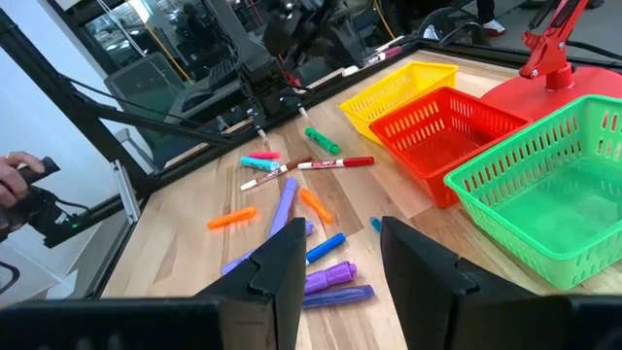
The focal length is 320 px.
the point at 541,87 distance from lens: 36.3 cm
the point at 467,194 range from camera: 24.7 cm
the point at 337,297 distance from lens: 28.0 cm
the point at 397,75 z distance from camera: 52.3 cm
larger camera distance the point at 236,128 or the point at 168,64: the point at 168,64
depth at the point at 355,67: 44.4 cm
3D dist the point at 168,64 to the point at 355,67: 273.7 cm
